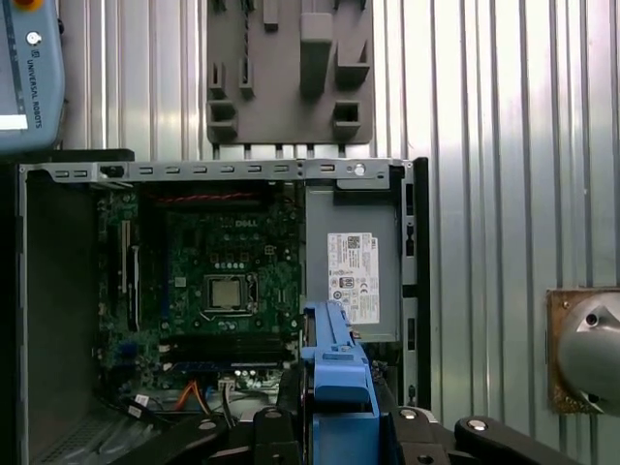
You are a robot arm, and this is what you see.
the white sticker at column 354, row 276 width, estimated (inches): 1.7
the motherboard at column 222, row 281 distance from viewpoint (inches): 18.1
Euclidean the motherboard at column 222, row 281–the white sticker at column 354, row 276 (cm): 19.6
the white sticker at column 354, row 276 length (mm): 76
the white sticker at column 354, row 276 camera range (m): 0.327
